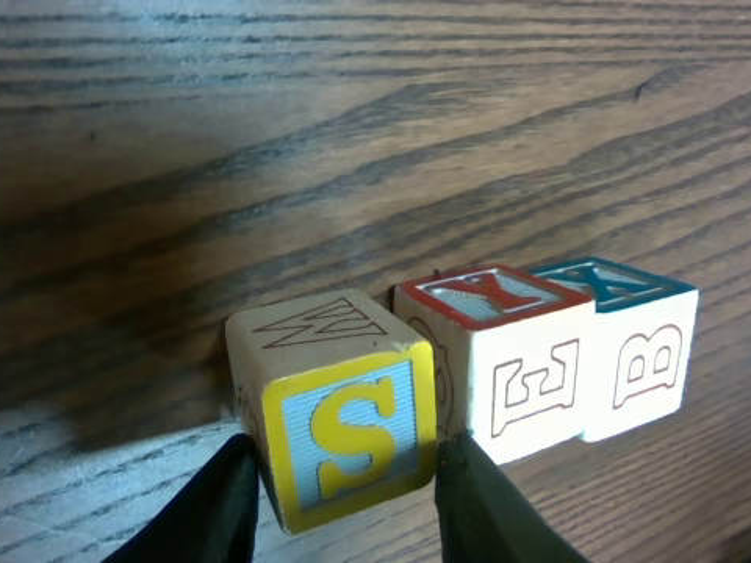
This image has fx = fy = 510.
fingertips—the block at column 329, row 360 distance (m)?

about 0.026 metres

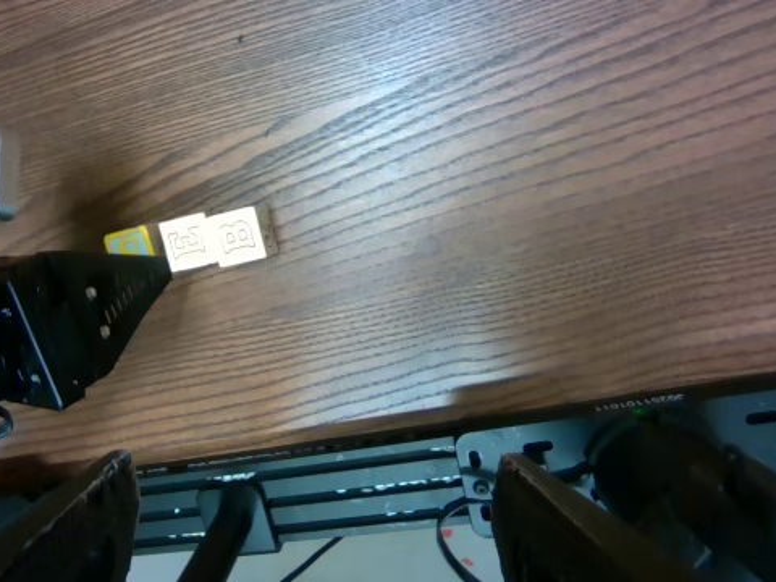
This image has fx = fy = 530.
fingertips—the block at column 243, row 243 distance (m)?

about 0.219 metres

